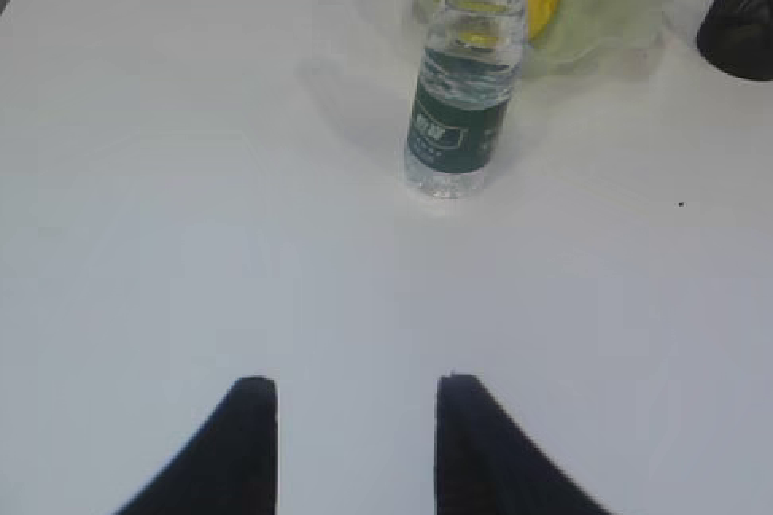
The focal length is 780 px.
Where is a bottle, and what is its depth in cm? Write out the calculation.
Location: (476, 42)
Edge pixels: (425, 46), (520, 66)
Apparent size = sqrt((520 - 425)^2 + (66 - 46)^2) = 97 px
Real size ≈ 5.6 cm
Depth = focal length * real size / apparent size = 780 * 5.6 / 97 = 45.0 cm
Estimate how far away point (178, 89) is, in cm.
57.1
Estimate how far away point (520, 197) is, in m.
0.528
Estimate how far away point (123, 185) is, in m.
0.507
